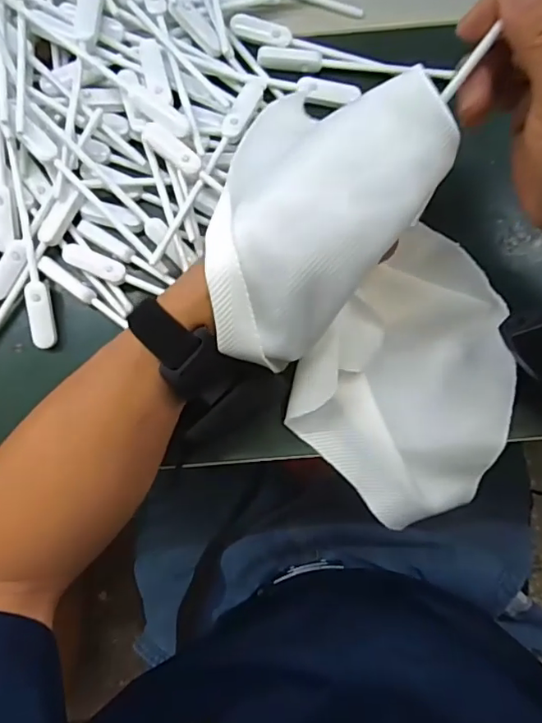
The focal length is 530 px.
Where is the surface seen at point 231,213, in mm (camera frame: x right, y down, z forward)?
(-20, -75, 267)

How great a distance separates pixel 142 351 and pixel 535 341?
0.23 meters

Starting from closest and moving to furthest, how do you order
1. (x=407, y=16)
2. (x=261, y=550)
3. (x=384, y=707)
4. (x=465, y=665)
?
(x=384, y=707) < (x=465, y=665) < (x=407, y=16) < (x=261, y=550)

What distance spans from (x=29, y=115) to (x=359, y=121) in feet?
0.71

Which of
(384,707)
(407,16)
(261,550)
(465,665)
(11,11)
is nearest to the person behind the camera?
(384,707)

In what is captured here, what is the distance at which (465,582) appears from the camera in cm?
49.0

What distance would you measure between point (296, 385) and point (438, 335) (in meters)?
0.10

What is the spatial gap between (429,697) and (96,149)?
15.03 inches

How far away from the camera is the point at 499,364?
353 mm

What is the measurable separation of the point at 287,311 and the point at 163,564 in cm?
38.9

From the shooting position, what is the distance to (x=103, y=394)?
28.5cm

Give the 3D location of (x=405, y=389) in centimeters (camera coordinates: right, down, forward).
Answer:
(8.8, 1.9, 34.7)

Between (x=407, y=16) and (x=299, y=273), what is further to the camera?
(x=407, y=16)

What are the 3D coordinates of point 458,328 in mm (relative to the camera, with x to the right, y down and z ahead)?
(126, -22, 354)

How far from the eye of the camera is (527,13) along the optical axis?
234 mm

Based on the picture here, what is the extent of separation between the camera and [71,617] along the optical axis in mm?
1015

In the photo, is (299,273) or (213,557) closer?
(299,273)

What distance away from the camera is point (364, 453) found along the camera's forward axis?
1.146 feet

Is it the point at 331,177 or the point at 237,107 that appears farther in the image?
the point at 237,107

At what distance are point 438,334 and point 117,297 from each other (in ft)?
0.72

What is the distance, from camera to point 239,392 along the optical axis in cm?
32.3

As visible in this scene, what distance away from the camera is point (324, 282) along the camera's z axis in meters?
0.27

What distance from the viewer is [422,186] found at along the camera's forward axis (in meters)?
0.26
